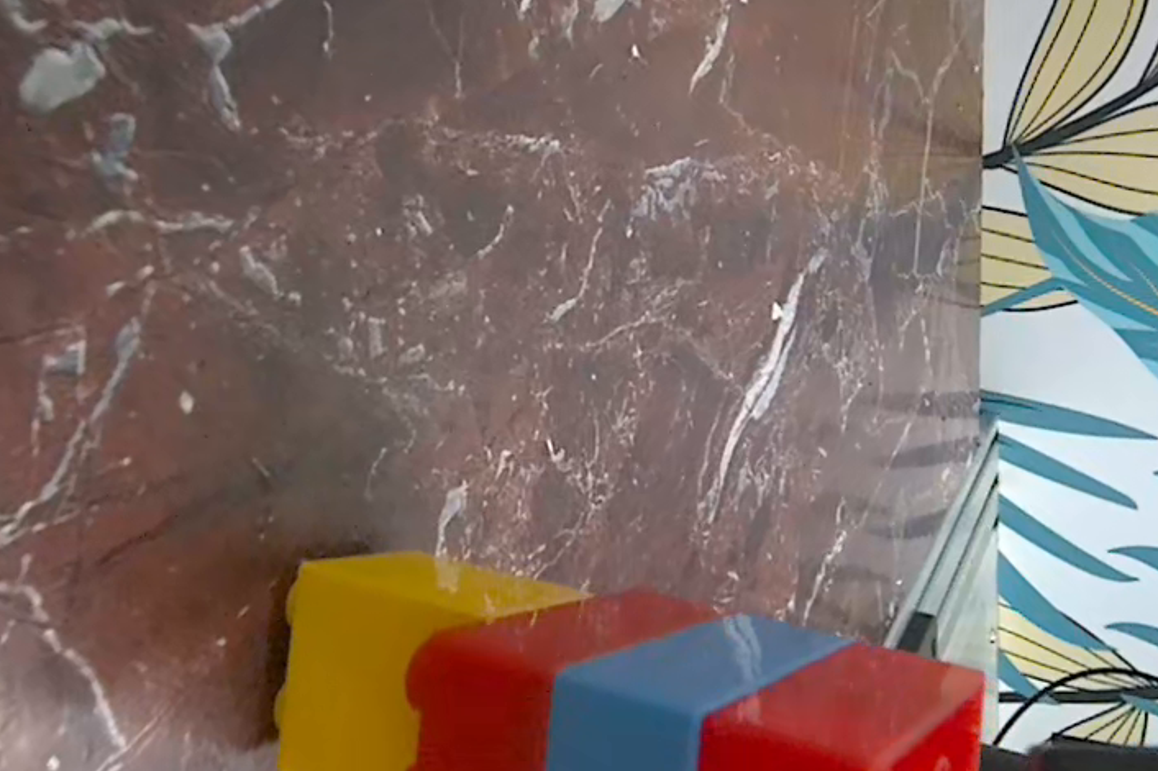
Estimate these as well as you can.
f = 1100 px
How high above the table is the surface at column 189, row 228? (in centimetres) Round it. 0 cm
